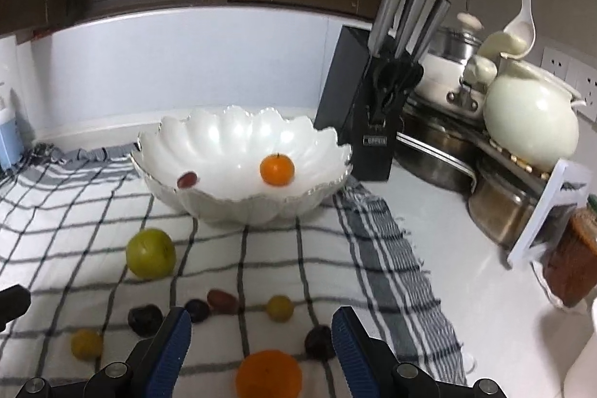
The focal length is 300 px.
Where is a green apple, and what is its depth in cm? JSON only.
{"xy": [150, 253], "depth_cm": 24.7}
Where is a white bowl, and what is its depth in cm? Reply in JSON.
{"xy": [209, 141], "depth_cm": 46.4}
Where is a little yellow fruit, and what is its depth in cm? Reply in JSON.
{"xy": [280, 308], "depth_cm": 23.9}
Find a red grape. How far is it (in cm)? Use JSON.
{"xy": [187, 178], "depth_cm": 38.2}
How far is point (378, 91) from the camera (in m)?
0.338
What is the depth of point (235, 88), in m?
0.498
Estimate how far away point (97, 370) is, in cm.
19.2
